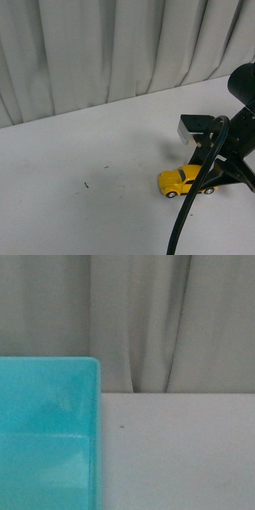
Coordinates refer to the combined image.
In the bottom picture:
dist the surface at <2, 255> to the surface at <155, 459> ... 280mm
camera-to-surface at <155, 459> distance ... 475mm
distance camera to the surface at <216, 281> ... 472mm
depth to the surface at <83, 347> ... 532mm
